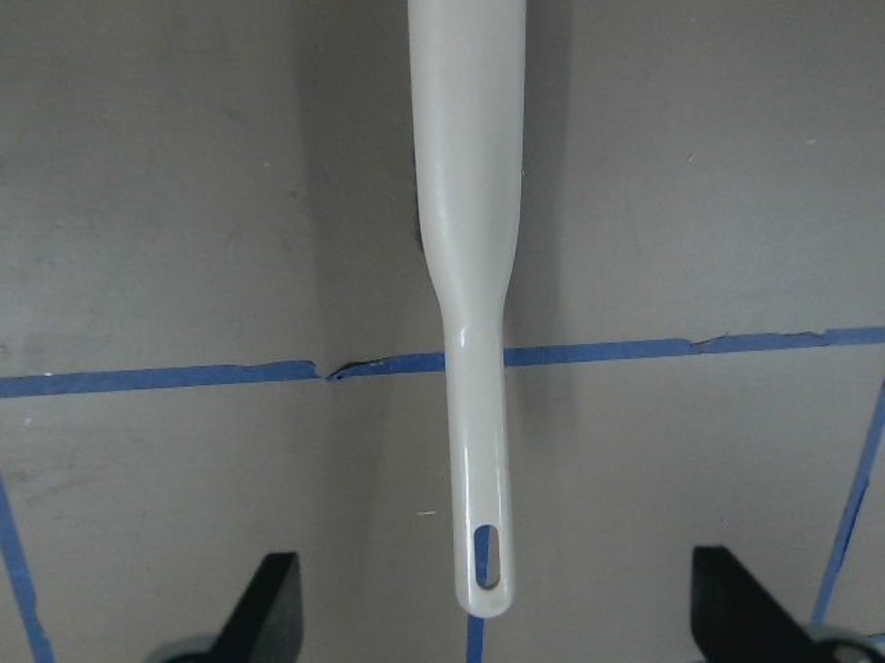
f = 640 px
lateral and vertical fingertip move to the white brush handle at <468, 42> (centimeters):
0.5 left, 15.2 up
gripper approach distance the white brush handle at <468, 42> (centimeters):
7.2
